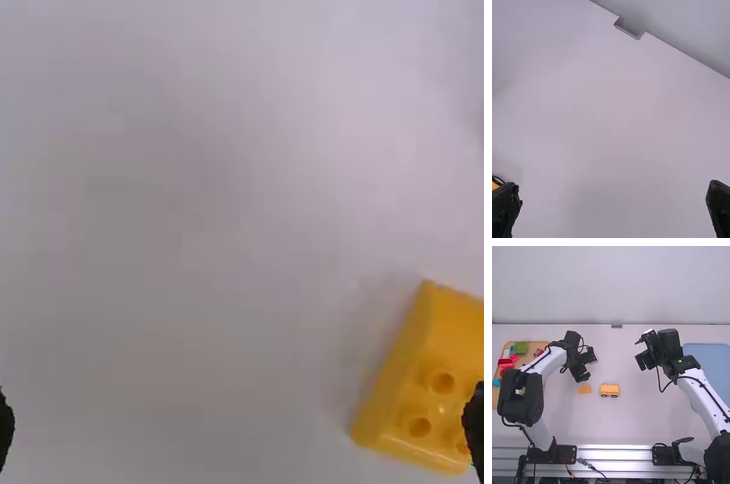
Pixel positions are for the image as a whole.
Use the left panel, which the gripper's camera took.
Query: Lateral offset, tool tip to the yellow block at (439, 377)? [inches] Digits only. Use signs: + is right.
Result: 2.4
Query: Project the fingertip-to-yellow block at (439, 377) vector onto the approach axis: how long is it? [inches] Digits only.
Result: 1.5
